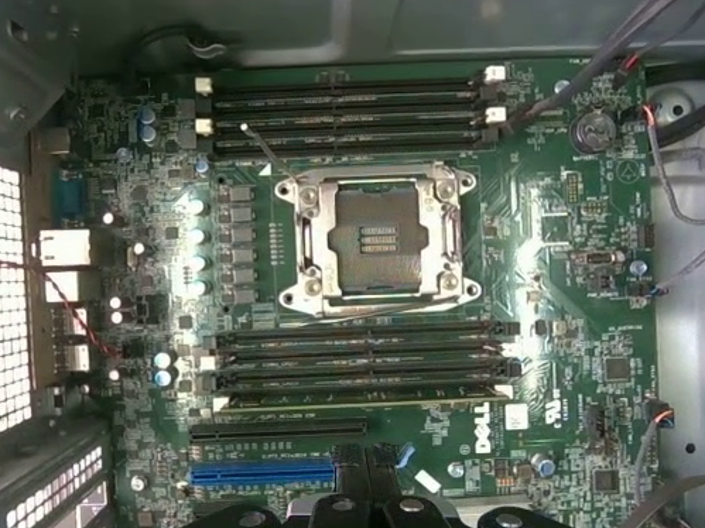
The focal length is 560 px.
Prompt: How far back from point (7, 93) is point (401, 264) along the optical axis?
Response: My estimate is 3.1 inches.

Prompt: At what distance from the camera does point (300, 260) appear?
Response: Somewhere near 11.2 inches.

Prompt: Is point (592, 84) nearer the camera than point (6, 219), or is it the reverse?
Response: point (6, 219)

Prompt: Give the depth of point (594, 0) relative to the camera.
Response: 9.6 inches.

Prompt: How far back from the lens is point (74, 242)?
Response: Approximately 10.1 inches.

